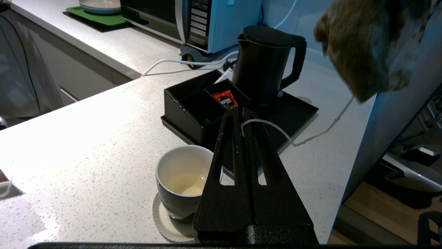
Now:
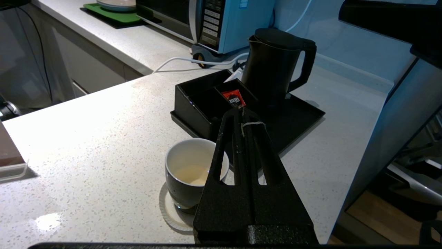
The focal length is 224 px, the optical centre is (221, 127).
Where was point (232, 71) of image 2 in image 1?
[223, 71]
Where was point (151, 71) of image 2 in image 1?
[139, 75]
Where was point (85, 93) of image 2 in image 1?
[74, 100]
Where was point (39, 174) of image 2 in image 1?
[24, 192]
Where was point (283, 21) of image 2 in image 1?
[272, 17]
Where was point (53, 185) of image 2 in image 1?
[39, 203]
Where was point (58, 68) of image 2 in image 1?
[44, 75]
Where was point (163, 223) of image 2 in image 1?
[158, 235]
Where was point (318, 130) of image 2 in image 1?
[312, 127]
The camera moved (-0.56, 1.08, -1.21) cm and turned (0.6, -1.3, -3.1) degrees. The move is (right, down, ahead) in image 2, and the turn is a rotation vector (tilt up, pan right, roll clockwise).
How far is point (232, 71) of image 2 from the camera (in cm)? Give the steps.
Same point in image 1: (223, 71)
Lens distortion: small
Without the rotation = (223, 71) rotated by (-0.6, 1.3, 3.1) degrees = (231, 74)
Shift in y = 74 - 71 = 3 px, too small to triangulate
Depth ≈ 75.7 cm
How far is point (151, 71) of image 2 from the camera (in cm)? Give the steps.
Same point in image 1: (139, 75)
Lens distortion: small
Without the rotation = (139, 75) rotated by (-0.6, 1.3, 3.1) degrees = (148, 74)
Shift in x = 148 - 151 = -3 px, too small to triangulate
Depth ≈ 71.2 cm
